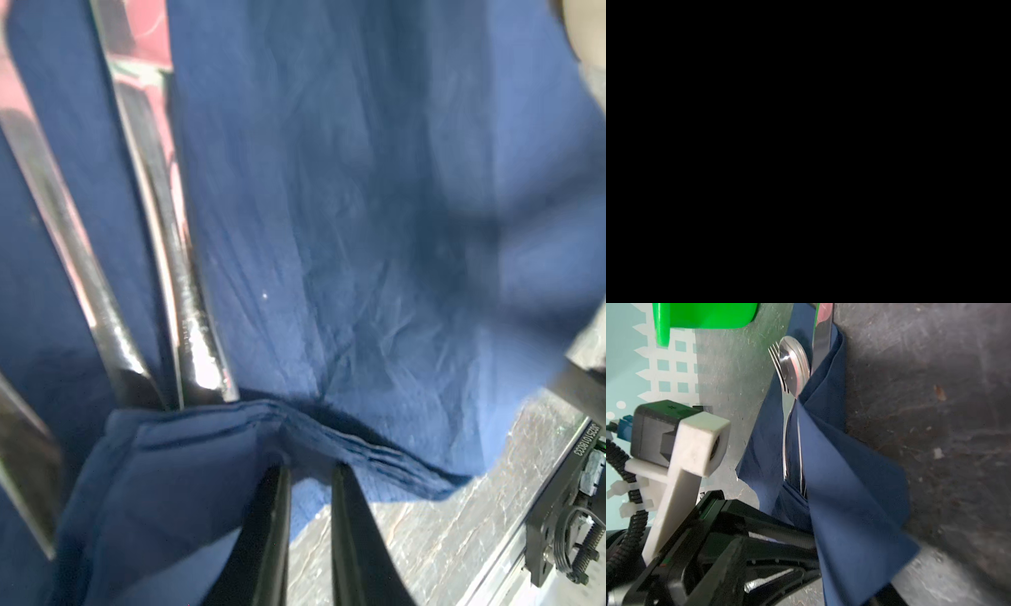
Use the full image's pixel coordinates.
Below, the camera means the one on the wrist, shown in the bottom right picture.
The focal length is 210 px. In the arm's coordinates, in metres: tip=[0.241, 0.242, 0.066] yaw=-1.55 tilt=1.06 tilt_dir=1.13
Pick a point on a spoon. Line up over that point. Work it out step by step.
Spoon: pixel (795, 365)
Going straight down, the gripper lands at: (870, 521)
Offset right in the picture ≈ -0.056 m
Offset up in the picture ≈ 0.096 m
Picture right, in the arm's axes = (cos(yaw), sin(yaw)) = (cos(-1.55), sin(-1.55)) = (0.021, -1.000)
Picture up, in the arm's axes = (-sin(yaw), cos(yaw)) = (1.000, 0.021)
Move = offset right · picture right + offset up · picture up = -0.056 · (0.021, -1.000) + 0.096 · (1.000, 0.021) = (0.095, 0.058) m
Goal = tip + move = (0.241, 0.242) + (0.095, 0.058) = (0.336, 0.300) m
Length of the move = √(0.095² + 0.058²) = 0.111 m
Lined up to begin with (within 0.02 m)? 0.111 ≥ 0.02, so no
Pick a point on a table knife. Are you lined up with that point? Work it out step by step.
Table knife: pixel (825, 314)
Going straight down, the gripper lands at: (870, 521)
Offset right in the picture ≈ -0.036 m
Offset up in the picture ≈ 0.126 m
Picture right, in the arm's axes = (cos(yaw), sin(yaw)) = (cos(-1.55), sin(-1.55)) = (0.021, -1.000)
Picture up, in the arm's axes = (-sin(yaw), cos(yaw)) = (1.000, 0.021)
Move = offset right · picture right + offset up · picture up = -0.036 · (0.021, -1.000) + 0.126 · (1.000, 0.021) = (0.125, 0.039) m
Goal = tip + move = (0.241, 0.242) + (0.125, 0.039) = (0.366, 0.281) m
Length of the move = √(0.125² + 0.039²) = 0.131 m
Lined up (within 0.02 m)? 0.131 ≥ 0.02, so no
